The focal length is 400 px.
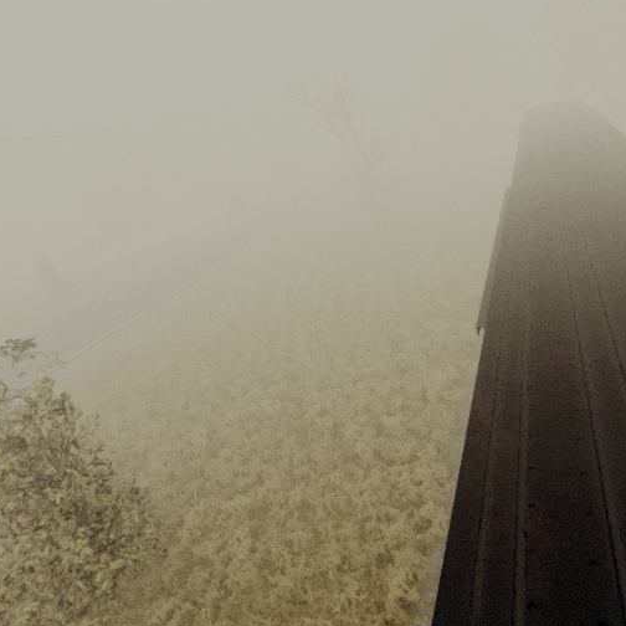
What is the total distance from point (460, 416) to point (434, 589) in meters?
4.58

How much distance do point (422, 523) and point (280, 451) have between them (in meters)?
4.33

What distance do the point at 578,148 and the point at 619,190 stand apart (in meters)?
5.44

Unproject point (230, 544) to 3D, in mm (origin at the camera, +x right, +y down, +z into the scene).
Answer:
(-1863, 5263, 9179)

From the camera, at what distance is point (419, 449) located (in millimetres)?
10161

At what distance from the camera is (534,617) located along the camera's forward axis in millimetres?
2219

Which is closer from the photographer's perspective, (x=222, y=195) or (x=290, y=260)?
(x=290, y=260)

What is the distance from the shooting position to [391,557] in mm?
8236

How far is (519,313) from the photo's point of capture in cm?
503

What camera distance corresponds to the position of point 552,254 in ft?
20.2

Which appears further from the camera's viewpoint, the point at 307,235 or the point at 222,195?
the point at 222,195

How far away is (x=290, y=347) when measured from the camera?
16570mm

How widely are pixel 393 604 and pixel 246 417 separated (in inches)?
291

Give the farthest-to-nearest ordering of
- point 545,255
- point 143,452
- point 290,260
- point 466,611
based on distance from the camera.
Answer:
point 290,260 → point 143,452 → point 545,255 → point 466,611

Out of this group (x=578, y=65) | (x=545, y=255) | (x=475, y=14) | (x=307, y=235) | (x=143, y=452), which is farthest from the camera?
(x=475, y=14)

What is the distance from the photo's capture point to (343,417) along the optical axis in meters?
11.7

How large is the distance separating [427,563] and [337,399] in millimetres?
5577

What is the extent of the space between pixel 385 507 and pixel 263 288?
15.2 metres

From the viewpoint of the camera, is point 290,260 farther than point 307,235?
No
